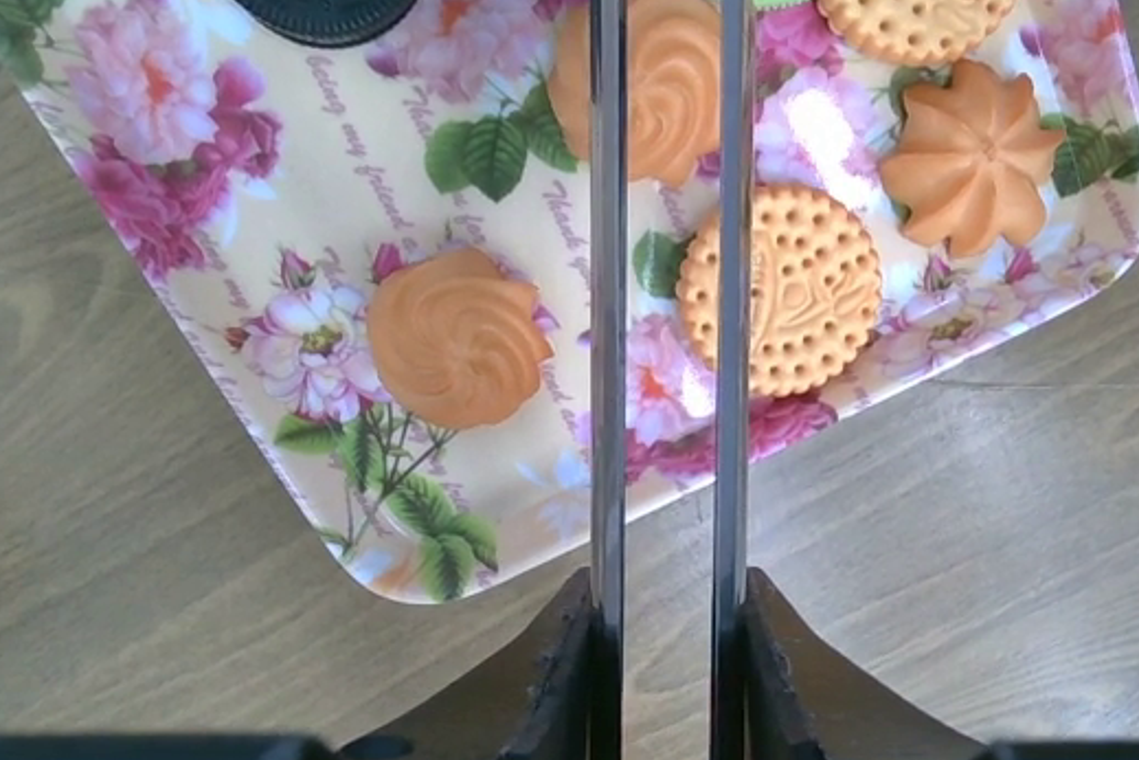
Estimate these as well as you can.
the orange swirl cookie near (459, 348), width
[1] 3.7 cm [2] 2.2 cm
1
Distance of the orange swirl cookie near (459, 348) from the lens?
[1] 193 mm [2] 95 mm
1
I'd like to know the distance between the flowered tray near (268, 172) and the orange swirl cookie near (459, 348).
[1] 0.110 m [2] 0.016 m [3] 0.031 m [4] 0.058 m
4
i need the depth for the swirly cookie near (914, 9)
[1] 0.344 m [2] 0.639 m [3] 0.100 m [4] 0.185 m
4
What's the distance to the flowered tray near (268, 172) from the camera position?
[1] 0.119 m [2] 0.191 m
2
